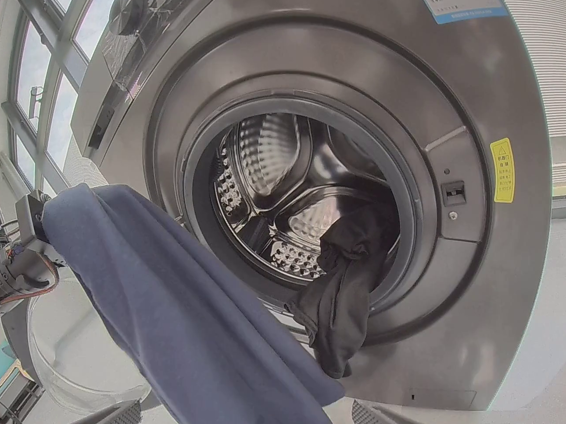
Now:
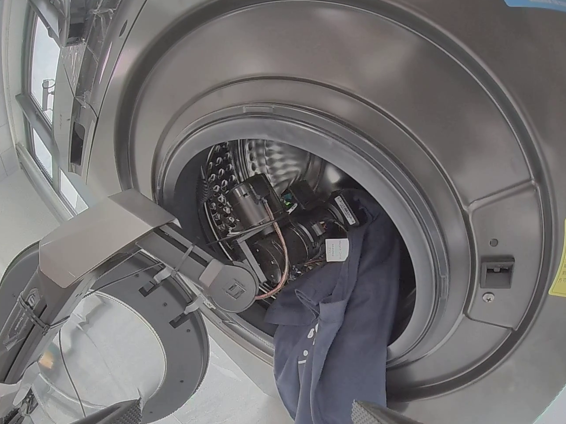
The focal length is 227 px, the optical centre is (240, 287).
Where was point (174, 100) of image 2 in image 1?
[210, 85]
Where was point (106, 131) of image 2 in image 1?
[138, 117]
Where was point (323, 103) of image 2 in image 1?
[325, 88]
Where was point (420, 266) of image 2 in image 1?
[399, 196]
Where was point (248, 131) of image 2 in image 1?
[272, 107]
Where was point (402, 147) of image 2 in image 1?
[377, 114]
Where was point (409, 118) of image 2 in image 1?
[380, 95]
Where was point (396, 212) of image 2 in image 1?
[377, 157]
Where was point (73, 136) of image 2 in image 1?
[98, 119]
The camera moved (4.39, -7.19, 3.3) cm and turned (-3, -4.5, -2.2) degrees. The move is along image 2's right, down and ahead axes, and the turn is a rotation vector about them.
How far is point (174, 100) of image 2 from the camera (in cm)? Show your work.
Match in image 1: (210, 85)
Lens distortion: too large to triangulate
Estimated depth ≈ 14.5 cm
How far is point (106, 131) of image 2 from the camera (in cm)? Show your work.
Match in image 1: (138, 117)
Lens distortion: too large to triangulate
Estimated depth ≈ 20.5 cm
